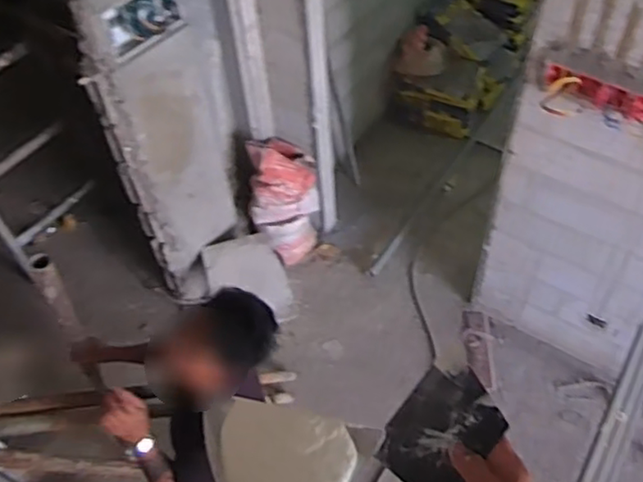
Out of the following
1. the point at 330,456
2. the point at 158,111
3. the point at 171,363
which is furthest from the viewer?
the point at 158,111

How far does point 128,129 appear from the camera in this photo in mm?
2687

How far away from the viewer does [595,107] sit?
2.21 metres

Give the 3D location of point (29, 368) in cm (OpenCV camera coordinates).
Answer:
(-80.2, 36.0, 188.4)

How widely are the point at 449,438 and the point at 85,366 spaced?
164.9 cm

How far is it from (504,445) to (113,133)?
7.990ft

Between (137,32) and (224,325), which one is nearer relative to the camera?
(224,325)

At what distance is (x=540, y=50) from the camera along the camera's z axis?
2231mm

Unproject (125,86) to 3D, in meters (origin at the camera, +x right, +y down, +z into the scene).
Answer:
(-0.742, -0.594, 2.599)

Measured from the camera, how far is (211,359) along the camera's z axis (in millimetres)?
1612

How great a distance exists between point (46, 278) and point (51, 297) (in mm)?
52

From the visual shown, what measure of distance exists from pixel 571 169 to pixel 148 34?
1.75 metres

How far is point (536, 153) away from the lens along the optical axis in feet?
8.26

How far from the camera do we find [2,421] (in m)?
1.83

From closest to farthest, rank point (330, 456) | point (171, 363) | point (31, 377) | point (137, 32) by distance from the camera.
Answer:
point (330, 456), point (171, 363), point (31, 377), point (137, 32)

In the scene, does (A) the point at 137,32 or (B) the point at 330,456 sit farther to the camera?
(A) the point at 137,32

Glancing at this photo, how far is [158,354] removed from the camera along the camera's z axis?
61.42 inches

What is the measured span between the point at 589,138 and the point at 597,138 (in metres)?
0.03

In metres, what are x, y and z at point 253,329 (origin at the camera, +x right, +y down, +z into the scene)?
(-0.165, 0.227, 1.635)

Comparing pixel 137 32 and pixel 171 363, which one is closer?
pixel 171 363

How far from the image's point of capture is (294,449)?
19.03 inches

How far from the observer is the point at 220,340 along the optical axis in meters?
1.61

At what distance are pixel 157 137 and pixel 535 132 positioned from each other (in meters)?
1.61
